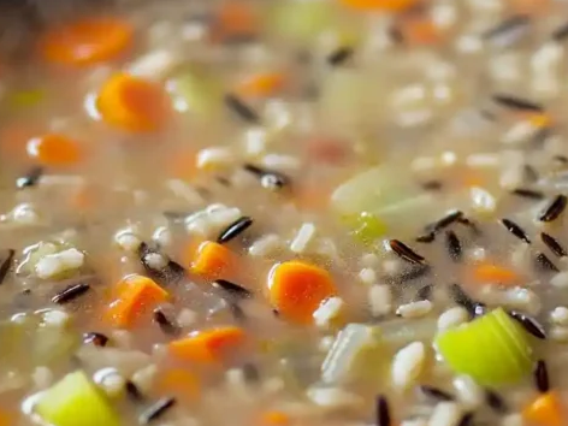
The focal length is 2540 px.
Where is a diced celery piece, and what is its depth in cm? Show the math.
Location: (487, 349)
Endpoints: (435, 341), (531, 355)
Size in the image = sqrt((531 - 435)^2 + (355 - 341)^2) = 97 px
True size: about 2.0 cm
Depth = focal length * true size / size in the image = 2540 * 2.0 / 97 = 52.4 cm
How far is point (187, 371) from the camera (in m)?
0.519
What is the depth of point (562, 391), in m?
0.516
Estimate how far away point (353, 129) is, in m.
0.583
